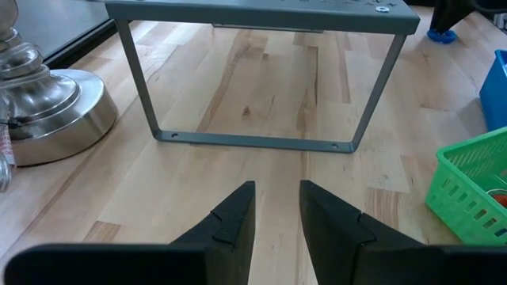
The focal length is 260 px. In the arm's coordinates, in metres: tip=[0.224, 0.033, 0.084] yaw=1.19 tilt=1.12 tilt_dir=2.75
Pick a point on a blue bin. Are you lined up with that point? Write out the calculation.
Blue bin: at (493, 91)
Where the gripper would land if it went straight down: (267, 272)
Gap right in the image ~ 0.272 m
Gap up in the image ~ 0.194 m
Image right, in the arm's axes = (cos(yaw), sin(yaw)) = (cos(1.19), sin(1.19)) = (0.372, 0.928)
Image up, in the arm's axes = (-sin(yaw), cos(yaw)) = (-0.928, 0.372)
Move = gap right * image right + gap up * image up = 0.272 * (0.372, 0.928) + 0.194 * (-0.928, 0.372) = (-0.079, 0.325) m
Goal = tip + move = (0.224, 0.033) + (-0.079, 0.325) = (0.145, 0.358) m
Distance to move = sqrt((-0.079)**2 + 0.325**2) = 0.334 m
Lined up (within 0.02 m)? 0.334 >= 0.02, so no
